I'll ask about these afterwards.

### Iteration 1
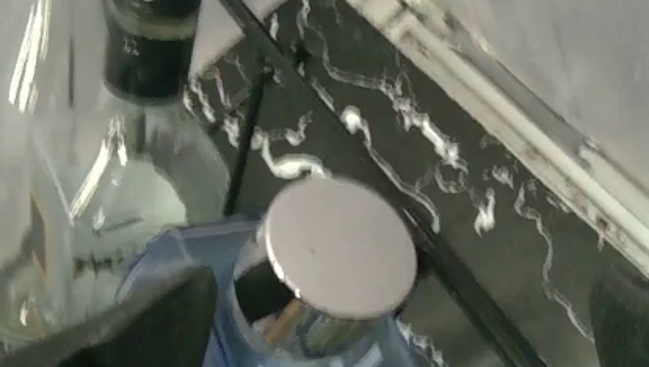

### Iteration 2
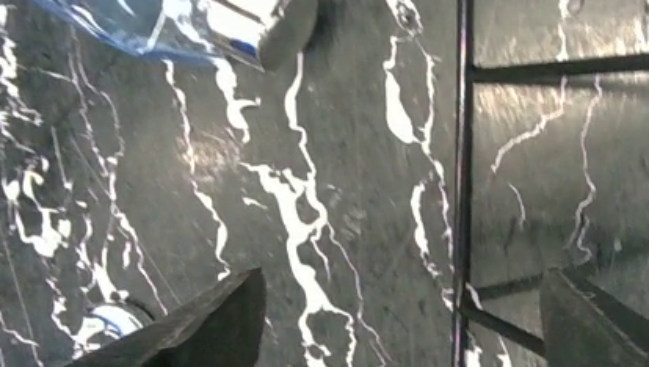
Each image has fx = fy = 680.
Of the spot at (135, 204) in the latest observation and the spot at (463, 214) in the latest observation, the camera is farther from the spot at (135, 204) in the latest observation.
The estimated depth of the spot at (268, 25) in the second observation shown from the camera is 9 inches.
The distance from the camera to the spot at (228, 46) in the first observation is 20 inches.
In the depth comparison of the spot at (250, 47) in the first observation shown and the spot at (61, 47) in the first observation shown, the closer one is the spot at (61, 47) in the first observation shown.
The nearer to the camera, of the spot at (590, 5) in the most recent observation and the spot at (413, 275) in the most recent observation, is the spot at (590, 5) in the most recent observation.
